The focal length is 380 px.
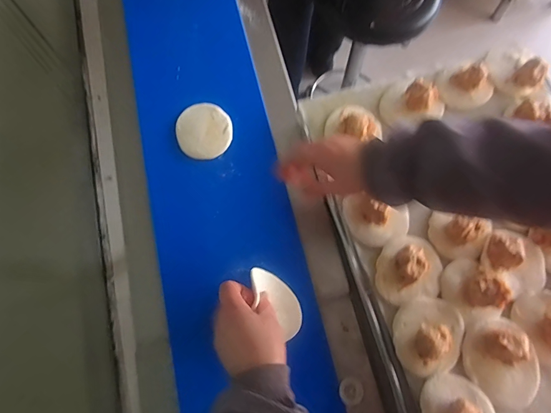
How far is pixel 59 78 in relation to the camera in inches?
38.81

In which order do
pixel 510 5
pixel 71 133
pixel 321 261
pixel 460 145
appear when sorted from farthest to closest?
1. pixel 510 5
2. pixel 71 133
3. pixel 321 261
4. pixel 460 145

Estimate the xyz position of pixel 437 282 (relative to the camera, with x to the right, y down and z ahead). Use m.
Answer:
(0.211, 0.098, 0.489)

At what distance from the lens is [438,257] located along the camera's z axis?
503 mm

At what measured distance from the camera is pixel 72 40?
113.1 cm

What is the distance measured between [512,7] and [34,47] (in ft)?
6.27

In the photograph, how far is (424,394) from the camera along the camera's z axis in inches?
17.78

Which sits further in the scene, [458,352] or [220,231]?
[220,231]

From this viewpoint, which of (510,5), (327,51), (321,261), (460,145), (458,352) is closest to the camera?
(460,145)

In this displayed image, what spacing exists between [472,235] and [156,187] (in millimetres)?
446

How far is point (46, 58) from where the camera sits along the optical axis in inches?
36.97

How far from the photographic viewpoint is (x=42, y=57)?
3.024 ft

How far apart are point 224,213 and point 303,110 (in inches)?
7.98

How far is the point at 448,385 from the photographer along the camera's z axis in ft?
1.47

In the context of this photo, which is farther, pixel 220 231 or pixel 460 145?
pixel 220 231

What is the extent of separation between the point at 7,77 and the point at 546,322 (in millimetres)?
1071

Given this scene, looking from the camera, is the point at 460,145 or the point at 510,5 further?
the point at 510,5

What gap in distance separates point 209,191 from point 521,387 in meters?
0.48

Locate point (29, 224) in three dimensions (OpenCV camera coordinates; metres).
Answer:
(-0.523, 0.037, 0.820)

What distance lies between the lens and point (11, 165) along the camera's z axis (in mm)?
808

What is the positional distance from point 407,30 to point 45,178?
983mm

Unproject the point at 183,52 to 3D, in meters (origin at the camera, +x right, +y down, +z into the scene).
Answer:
(-0.161, -0.271, 0.660)

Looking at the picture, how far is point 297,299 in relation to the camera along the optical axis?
52.0 cm
